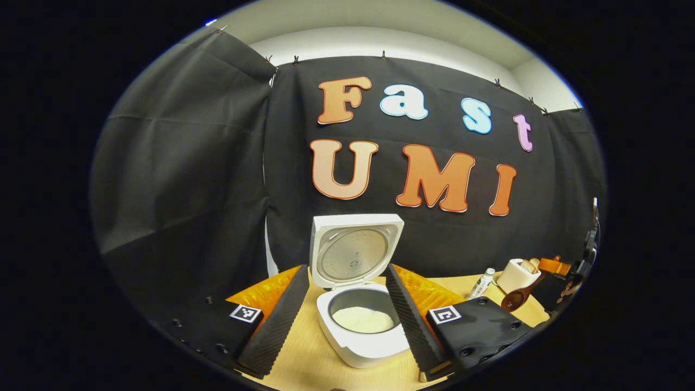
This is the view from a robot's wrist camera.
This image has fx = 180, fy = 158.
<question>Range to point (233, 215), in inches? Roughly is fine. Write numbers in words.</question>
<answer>twenty-five inches</answer>
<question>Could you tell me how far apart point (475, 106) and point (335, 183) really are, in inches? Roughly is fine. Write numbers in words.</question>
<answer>thirty-two inches</answer>
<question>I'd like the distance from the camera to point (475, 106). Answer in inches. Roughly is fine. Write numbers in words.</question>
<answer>twenty-one inches</answer>
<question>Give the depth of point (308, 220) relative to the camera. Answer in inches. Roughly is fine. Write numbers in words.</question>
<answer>thirty-four inches</answer>
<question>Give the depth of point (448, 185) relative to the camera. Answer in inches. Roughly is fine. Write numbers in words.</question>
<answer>twenty-six inches</answer>
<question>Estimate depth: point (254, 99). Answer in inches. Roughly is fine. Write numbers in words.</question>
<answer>twenty-five inches</answer>
